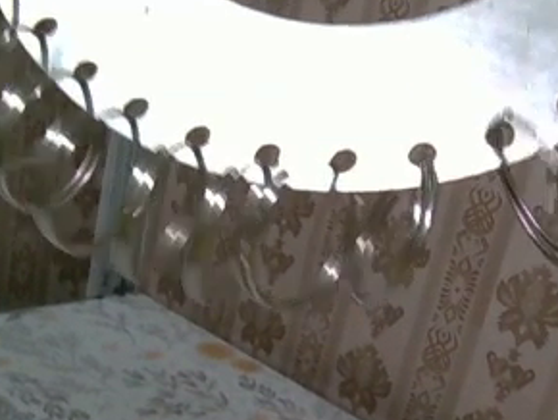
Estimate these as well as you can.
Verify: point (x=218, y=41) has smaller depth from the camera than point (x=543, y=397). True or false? True
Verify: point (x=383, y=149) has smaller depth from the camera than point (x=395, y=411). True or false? True
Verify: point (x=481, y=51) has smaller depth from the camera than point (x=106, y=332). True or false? True
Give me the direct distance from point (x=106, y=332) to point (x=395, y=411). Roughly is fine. 30 cm
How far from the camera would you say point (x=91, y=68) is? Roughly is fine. 13 cm
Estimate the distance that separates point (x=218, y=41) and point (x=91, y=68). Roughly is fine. 2 cm
